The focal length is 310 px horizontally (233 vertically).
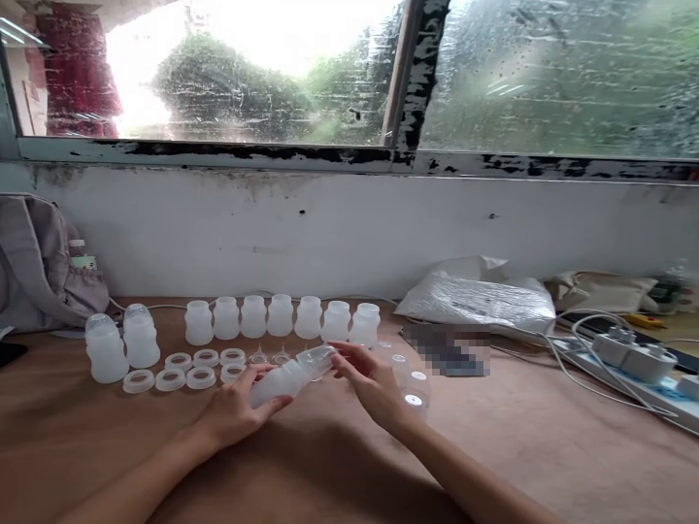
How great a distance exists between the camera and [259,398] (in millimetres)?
352

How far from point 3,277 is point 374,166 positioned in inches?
32.96

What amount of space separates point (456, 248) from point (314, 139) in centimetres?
50.1

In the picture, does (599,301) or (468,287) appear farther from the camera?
(599,301)

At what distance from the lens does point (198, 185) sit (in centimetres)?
62.0

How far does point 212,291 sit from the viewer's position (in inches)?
28.68

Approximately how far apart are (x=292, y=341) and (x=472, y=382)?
30.2 cm

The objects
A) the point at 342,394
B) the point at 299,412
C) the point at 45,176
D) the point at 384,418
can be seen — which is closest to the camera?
the point at 384,418

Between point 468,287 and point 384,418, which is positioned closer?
point 384,418

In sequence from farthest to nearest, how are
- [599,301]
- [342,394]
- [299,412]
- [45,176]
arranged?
1. [599,301]
2. [45,176]
3. [342,394]
4. [299,412]

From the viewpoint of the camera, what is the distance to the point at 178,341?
528mm

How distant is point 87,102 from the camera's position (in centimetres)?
167.7

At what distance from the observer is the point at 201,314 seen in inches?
20.18

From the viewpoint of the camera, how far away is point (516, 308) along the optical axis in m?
0.75

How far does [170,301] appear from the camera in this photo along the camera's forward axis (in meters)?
0.71

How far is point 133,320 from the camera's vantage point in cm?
40.4

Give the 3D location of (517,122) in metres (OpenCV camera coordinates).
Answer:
(0.385, -0.448, 0.888)

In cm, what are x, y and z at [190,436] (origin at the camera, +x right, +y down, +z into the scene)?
(-16.3, 24.3, 29.2)

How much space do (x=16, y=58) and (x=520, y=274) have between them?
3.15 meters

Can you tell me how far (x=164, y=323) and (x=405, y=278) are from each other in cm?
59.8

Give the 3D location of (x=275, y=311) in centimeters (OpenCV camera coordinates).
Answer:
(-14.2, 12.8, 58.5)

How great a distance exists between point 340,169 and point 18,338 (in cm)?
82.3

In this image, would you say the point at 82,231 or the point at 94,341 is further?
the point at 82,231
